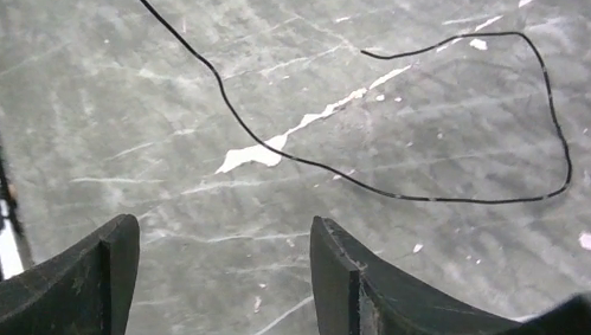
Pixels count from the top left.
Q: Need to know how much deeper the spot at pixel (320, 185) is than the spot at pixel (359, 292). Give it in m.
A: 0.162 meters
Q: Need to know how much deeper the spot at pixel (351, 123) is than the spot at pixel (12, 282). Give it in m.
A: 0.175 meters
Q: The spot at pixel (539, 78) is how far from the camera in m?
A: 0.266 meters
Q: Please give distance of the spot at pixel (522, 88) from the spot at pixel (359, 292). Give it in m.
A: 0.210 meters
